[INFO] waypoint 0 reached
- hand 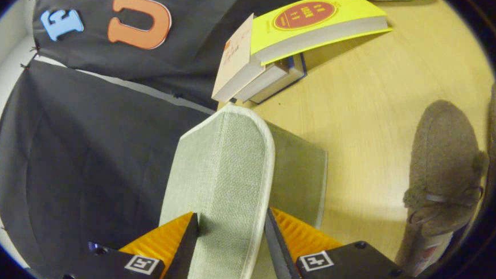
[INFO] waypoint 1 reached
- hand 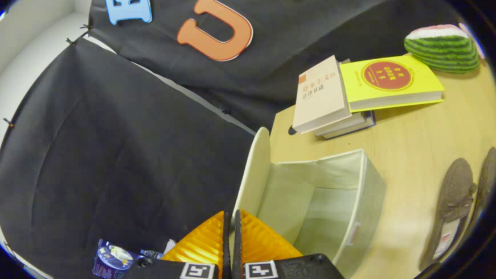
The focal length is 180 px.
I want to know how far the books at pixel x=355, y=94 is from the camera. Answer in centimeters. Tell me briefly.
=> Its depth is about 36.6 cm.
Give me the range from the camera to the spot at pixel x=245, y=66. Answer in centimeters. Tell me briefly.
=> Estimated at 73.9 cm.
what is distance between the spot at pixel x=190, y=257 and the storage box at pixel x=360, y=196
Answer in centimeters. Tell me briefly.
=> 21.3 cm
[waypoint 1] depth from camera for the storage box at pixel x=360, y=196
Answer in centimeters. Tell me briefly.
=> The camera is 19.3 cm from the storage box at pixel x=360, y=196.
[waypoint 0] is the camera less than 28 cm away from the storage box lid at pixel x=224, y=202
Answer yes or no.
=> yes
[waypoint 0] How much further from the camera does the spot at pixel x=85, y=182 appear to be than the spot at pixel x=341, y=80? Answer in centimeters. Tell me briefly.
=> By about 39.5 cm.
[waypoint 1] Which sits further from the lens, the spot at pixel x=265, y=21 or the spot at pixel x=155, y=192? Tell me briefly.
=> The spot at pixel x=155, y=192 is further.
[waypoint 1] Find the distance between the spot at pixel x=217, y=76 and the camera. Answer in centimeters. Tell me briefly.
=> The spot at pixel x=217, y=76 sits about 82.9 cm away.
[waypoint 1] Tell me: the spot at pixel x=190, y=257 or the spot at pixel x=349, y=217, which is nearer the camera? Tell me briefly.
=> The spot at pixel x=190, y=257 is nearer.
